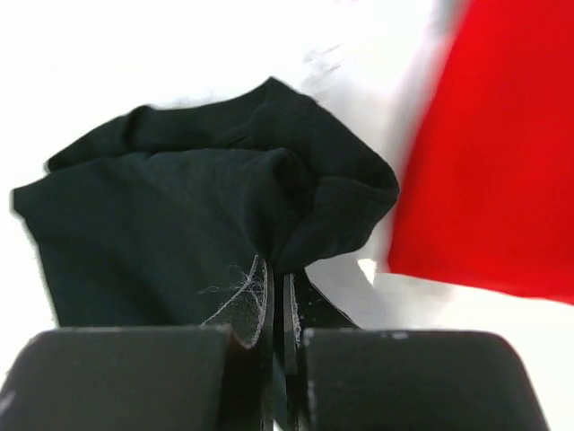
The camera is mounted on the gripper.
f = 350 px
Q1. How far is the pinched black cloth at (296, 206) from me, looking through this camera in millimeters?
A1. approx. 150 mm

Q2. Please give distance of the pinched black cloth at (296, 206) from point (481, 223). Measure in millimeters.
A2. approx. 142 mm

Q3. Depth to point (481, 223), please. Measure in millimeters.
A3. approx. 224 mm

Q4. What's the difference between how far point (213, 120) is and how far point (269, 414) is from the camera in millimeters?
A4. approx. 173 mm

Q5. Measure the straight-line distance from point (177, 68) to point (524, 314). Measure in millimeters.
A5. approx. 340 mm

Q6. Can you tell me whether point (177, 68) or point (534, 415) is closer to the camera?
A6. point (534, 415)

